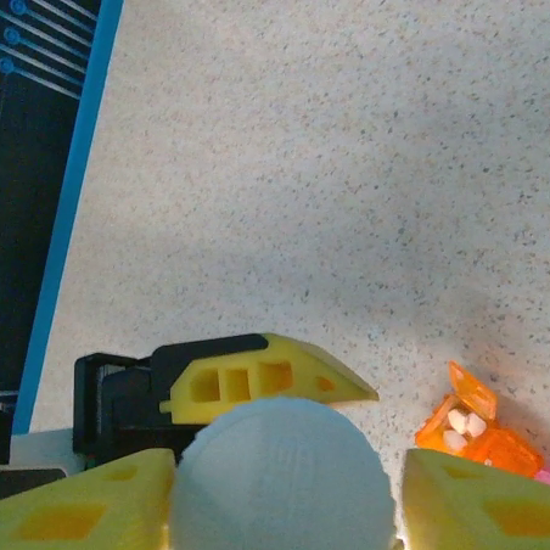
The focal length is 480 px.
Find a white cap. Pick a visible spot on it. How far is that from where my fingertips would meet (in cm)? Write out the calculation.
Where the fingertips would meet: pixel (289, 473), depth ~ 9.3 cm
White cap: pixel (282, 498), depth ~ 8.2 cm
Ahead = object depth - fingertip depth = 8.2 - 9.3 = -1.1 cm
Right of the fingertips ~ -0.1 cm
Down from the fingertips ~ 0.0 cm
Total distance = sqrt(ahead**2 + right**2 + down**2) = sqrt((-1.1)**2 + (-0.1)**2 + 0.0**2) = 1.1 cm
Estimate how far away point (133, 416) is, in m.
0.154
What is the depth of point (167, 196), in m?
0.490
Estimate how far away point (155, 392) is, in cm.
15.3
